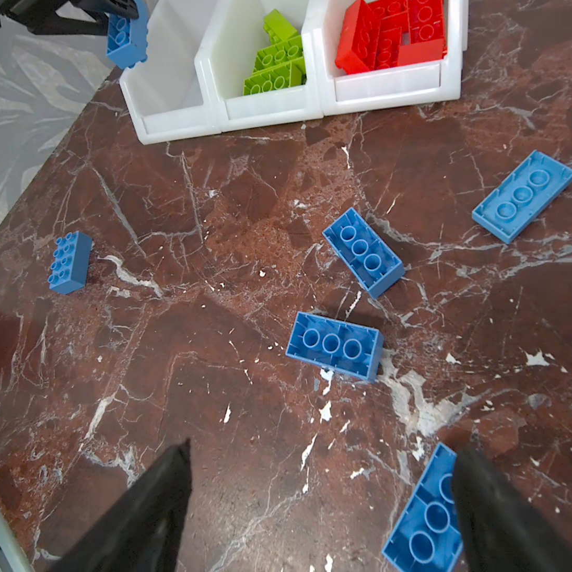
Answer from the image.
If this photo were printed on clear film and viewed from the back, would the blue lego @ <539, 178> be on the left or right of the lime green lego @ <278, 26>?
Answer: Left
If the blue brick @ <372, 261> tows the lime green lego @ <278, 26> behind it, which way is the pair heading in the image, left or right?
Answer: Right
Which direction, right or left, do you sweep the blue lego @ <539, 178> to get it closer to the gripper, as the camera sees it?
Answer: Left
